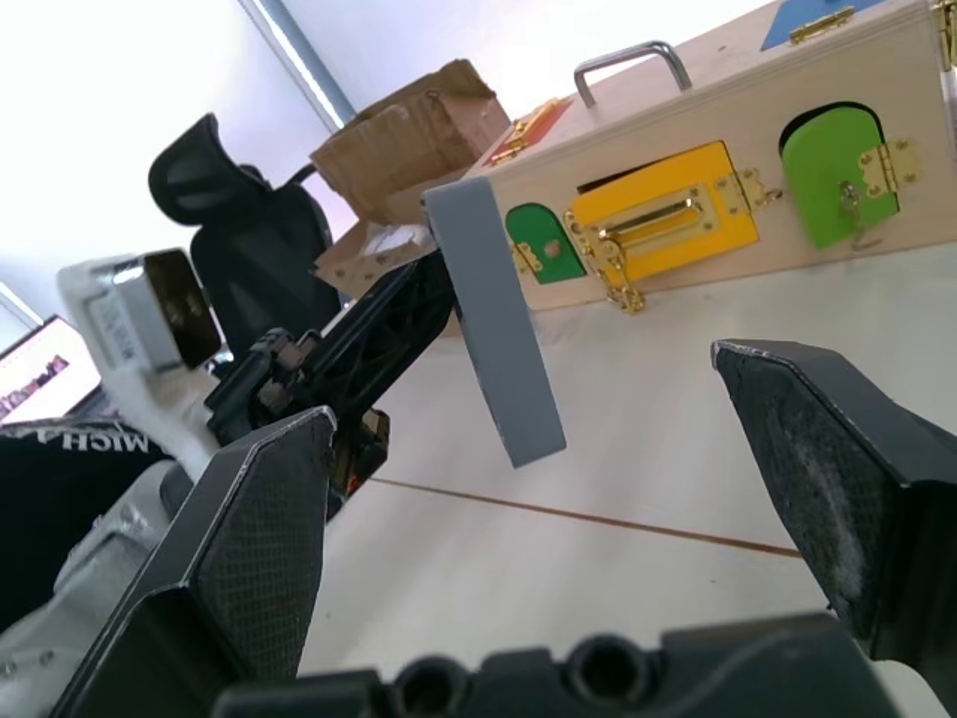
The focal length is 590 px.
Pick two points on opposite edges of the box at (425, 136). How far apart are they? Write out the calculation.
Real size ≈ 20.7 cm
Edge pixels: (349, 202), (485, 85)
Size in the image = sqrt((485 - 349)^2 + (202 - 85)^2) = 179 px
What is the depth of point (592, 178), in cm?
38.1
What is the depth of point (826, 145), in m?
0.297
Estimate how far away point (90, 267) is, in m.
0.172
